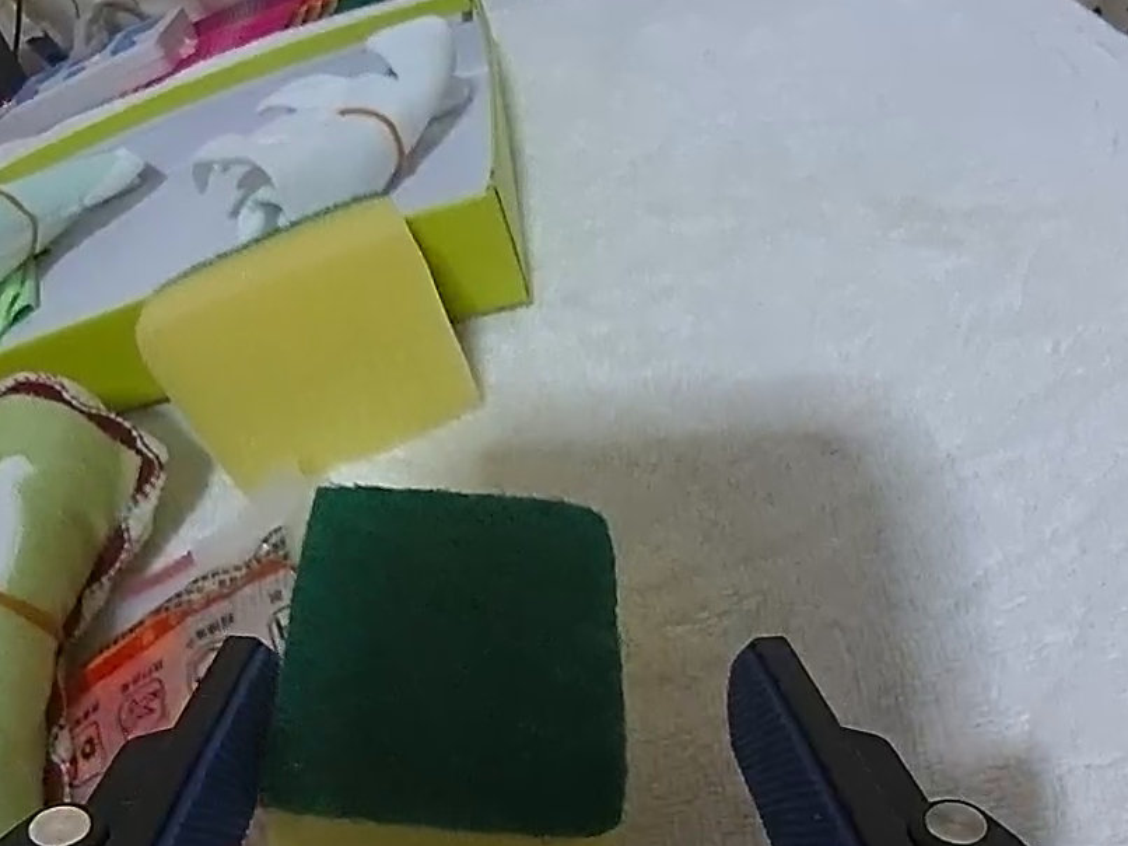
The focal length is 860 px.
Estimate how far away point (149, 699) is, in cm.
14.4
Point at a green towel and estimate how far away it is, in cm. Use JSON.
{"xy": [56, 483], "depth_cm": 16.0}
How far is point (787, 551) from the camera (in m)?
0.146
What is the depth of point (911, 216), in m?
0.195
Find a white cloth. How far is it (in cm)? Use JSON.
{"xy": [329, 142], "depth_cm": 23.3}
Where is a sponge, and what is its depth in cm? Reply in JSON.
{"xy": [305, 350], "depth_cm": 16.9}
